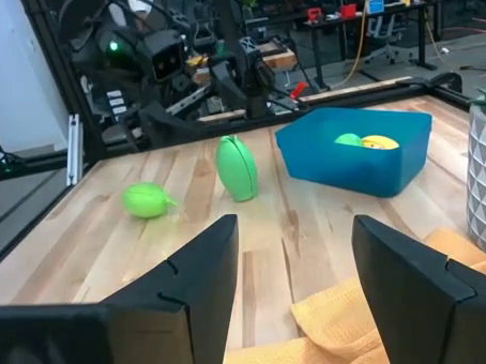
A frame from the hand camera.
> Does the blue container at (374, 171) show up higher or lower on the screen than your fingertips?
higher
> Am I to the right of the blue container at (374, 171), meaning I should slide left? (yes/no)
no
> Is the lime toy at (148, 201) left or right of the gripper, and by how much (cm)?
left 17.5 centimeters
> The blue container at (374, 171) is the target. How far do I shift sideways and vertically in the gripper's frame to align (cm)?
right 10.9 centimeters, then down 8.9 centimeters
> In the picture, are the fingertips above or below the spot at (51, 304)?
above
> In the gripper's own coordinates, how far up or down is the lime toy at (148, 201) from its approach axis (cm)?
down 14.5 centimeters
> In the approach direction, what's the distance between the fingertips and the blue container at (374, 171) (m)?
approximately 0.285 meters
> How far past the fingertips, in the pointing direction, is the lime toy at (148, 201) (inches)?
approximately 12.7 inches
